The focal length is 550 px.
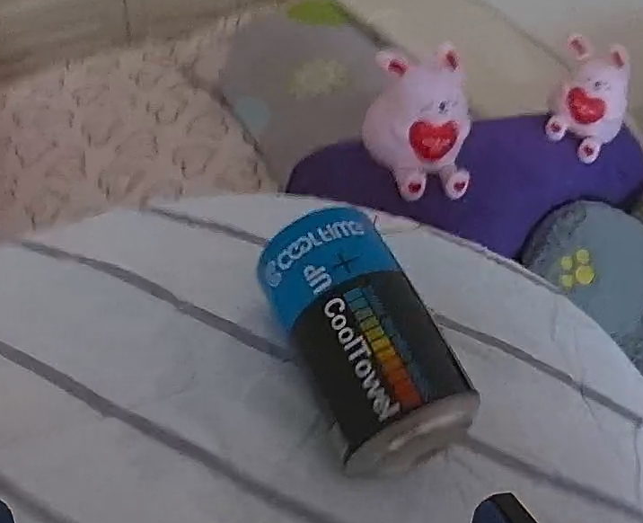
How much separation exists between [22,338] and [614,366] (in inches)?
13.33

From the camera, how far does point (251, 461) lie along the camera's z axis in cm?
23.3

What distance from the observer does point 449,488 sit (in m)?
0.237

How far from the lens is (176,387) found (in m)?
0.252

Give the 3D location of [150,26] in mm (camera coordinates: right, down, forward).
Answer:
(-549, -820, 1710)

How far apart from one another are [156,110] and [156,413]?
101.9 centimetres

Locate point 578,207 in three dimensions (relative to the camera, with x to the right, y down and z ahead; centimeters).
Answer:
(34.7, -8.2, 68.8)

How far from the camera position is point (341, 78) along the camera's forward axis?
100.6 centimetres

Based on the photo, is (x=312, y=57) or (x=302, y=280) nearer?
(x=302, y=280)

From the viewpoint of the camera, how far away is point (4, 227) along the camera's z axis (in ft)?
2.854

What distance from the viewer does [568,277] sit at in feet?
2.278

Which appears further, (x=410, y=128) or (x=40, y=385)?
(x=410, y=128)

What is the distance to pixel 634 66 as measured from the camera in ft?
3.234

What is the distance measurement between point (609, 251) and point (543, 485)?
522mm

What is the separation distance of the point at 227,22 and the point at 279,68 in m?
0.401

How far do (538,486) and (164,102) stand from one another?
112.0cm

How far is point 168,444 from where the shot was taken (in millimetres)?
233

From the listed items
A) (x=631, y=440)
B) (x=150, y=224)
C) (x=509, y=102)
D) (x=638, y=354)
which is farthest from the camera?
(x=509, y=102)

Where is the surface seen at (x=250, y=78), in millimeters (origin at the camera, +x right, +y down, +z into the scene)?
(-137, -382, 1100)

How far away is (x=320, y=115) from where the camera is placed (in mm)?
978

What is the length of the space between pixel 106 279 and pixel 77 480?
0.116 metres

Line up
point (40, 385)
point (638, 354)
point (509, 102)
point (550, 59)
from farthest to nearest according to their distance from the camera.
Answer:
point (550, 59) > point (509, 102) > point (638, 354) > point (40, 385)

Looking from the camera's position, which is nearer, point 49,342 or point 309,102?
point 49,342
